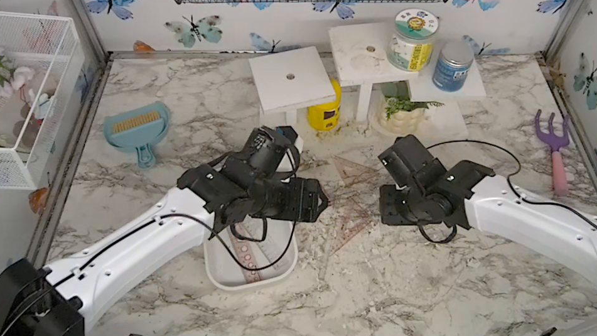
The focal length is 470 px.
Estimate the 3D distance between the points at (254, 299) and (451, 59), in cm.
57.0
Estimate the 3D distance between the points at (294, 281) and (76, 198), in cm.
48.6
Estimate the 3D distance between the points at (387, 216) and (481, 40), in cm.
66.3
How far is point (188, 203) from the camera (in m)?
0.55
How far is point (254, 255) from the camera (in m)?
0.90
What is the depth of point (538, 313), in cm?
83.7
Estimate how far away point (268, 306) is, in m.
0.84
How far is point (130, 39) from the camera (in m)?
1.24
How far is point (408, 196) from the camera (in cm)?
73.0
